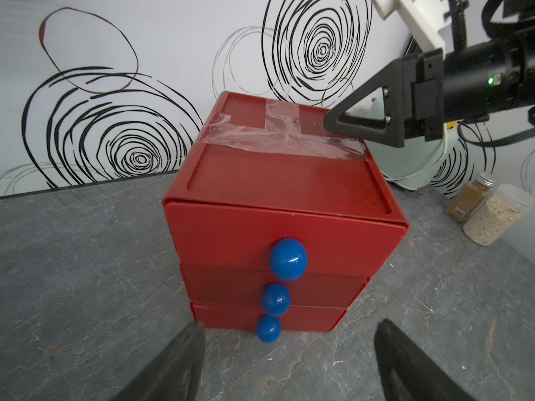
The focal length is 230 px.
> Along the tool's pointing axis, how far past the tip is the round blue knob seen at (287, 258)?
About 70 millimeters.
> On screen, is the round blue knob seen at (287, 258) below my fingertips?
No.
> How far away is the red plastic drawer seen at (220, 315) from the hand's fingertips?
About 214 millimeters.
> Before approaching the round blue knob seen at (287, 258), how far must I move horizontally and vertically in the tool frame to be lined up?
Left 1 millimeter and down 23 millimeters.
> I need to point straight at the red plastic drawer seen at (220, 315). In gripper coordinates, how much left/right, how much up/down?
Left 83 millimeters and down 152 millimeters.
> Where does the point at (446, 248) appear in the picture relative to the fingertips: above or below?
In the picture, the point at (446, 248) is above the fingertips.
